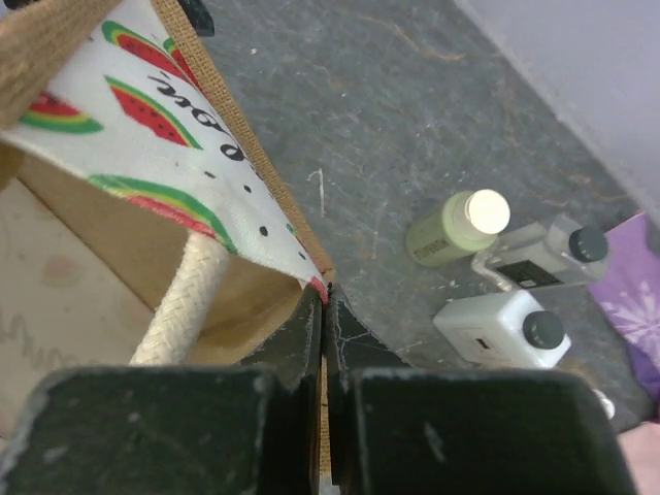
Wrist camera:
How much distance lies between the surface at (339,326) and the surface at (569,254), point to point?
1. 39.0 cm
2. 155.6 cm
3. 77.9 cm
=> 1. 39.0 cm
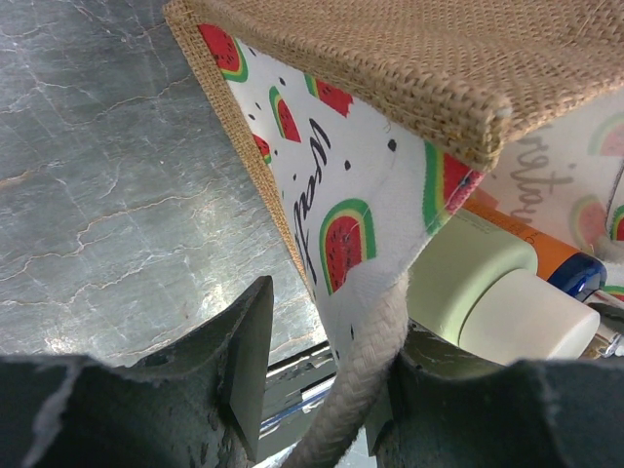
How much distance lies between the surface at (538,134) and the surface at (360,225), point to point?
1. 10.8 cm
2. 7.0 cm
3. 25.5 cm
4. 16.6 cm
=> 4. 16.6 cm
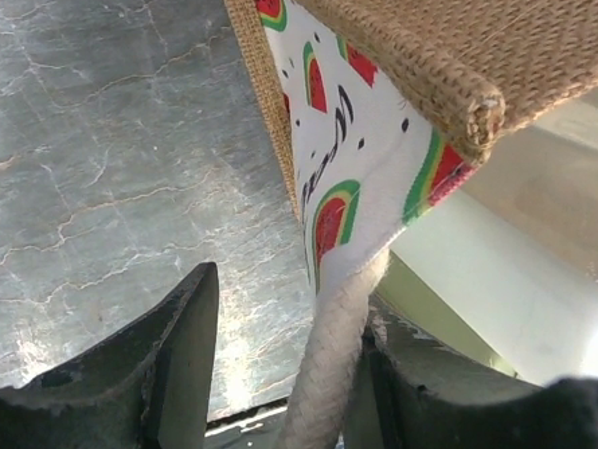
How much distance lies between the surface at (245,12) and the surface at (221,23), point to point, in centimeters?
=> 1.6 cm
